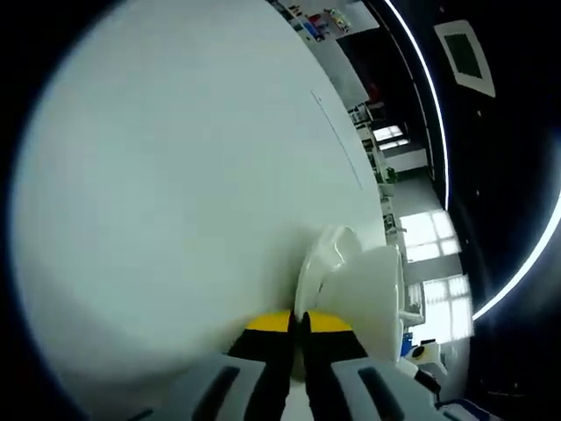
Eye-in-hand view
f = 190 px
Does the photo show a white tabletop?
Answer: Yes.
